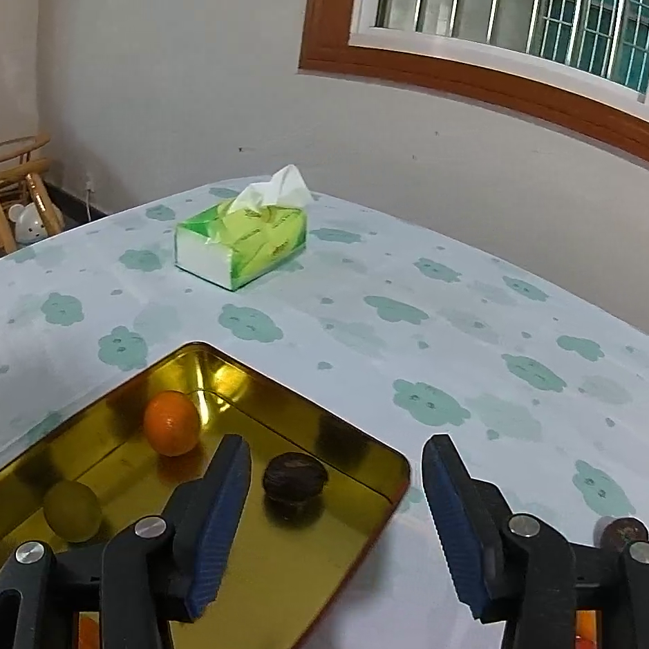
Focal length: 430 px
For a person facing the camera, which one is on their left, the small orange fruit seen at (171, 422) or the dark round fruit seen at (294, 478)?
the dark round fruit
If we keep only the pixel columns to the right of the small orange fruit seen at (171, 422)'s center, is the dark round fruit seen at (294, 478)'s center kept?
yes
